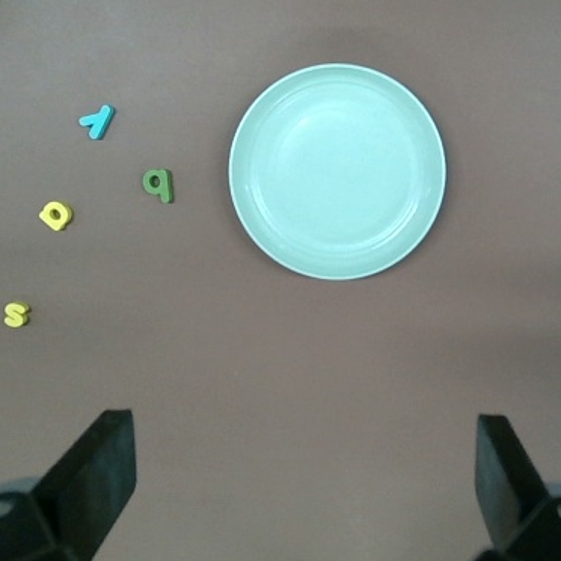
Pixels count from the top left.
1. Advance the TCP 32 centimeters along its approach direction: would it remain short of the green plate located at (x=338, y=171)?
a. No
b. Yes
b. Yes
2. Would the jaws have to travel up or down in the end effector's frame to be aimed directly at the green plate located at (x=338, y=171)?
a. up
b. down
a. up
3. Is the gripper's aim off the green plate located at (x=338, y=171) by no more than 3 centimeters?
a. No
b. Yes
a. No
